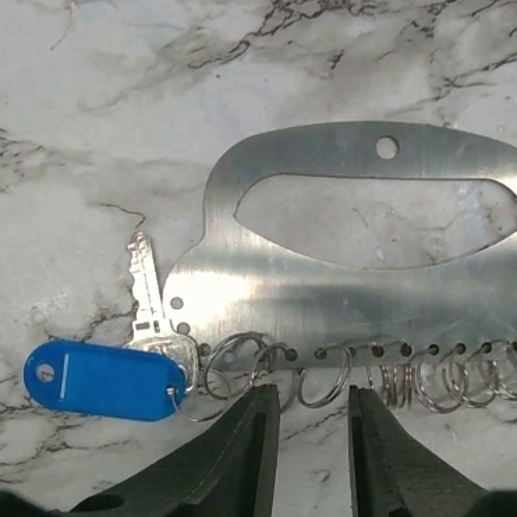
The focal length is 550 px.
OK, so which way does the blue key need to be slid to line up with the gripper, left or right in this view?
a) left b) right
b
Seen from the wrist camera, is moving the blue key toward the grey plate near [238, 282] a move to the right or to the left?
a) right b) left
a
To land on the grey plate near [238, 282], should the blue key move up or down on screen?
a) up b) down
a
